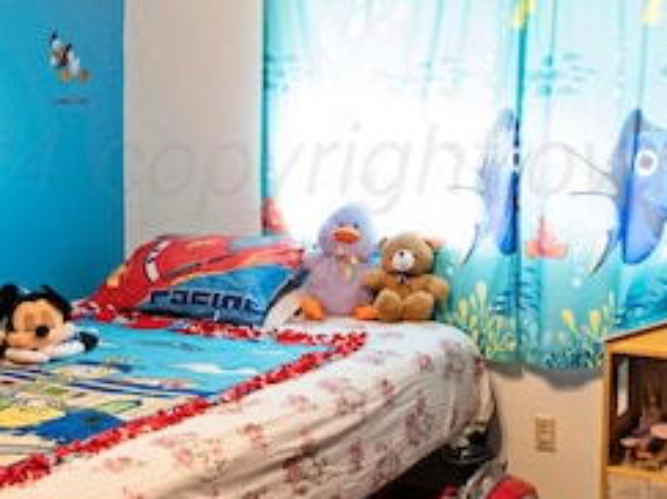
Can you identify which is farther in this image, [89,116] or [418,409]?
[89,116]

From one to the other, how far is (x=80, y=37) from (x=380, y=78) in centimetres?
119

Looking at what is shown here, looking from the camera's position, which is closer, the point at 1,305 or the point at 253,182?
the point at 1,305

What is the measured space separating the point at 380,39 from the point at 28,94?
1.27m

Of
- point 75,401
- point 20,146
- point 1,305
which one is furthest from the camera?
point 20,146

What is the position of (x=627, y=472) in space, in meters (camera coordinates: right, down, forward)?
(0.87, 0.66, 3.42)

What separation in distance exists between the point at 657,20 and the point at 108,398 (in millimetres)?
1952

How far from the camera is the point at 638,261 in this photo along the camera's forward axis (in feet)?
11.7

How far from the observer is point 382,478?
3.34m

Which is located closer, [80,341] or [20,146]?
[80,341]

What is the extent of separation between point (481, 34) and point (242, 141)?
1.06 m

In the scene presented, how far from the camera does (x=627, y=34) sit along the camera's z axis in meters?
3.54

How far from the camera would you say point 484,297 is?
388 centimetres

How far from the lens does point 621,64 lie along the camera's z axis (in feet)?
11.7

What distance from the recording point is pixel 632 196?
3.56m

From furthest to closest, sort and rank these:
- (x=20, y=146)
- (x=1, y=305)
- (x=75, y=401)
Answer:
(x=20, y=146) → (x=1, y=305) → (x=75, y=401)

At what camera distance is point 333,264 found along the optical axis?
4043 millimetres

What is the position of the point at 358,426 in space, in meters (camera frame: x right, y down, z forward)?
(0.07, 0.48, 3.20)

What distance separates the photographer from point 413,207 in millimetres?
4003

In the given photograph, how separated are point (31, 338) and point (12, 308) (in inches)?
6.3

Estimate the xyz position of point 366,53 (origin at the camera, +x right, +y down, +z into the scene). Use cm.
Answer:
(12, -69, 403)

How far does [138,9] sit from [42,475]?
2544 millimetres

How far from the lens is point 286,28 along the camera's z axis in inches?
165
